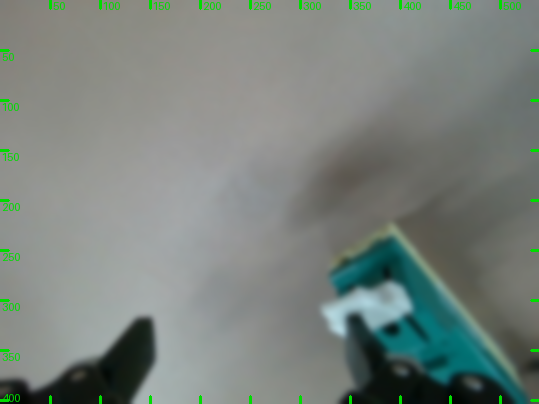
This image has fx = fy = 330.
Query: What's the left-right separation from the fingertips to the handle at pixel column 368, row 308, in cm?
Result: 5.5 centimeters right.
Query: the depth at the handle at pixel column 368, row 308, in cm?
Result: 14.9 centimeters.
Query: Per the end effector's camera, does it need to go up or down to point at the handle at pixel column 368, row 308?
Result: Up.
